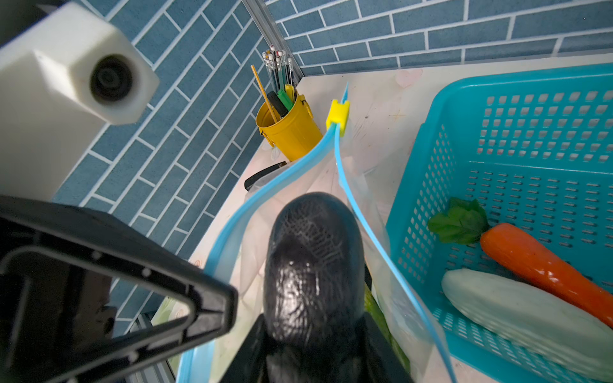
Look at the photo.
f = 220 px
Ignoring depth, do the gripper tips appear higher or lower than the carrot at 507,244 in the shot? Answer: Lower.
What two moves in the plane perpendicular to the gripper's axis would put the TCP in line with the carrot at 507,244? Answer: 0.206 m to the right; 0.051 m down.
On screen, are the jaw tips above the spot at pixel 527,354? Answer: Yes.
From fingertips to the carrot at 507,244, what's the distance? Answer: 0.242 m.
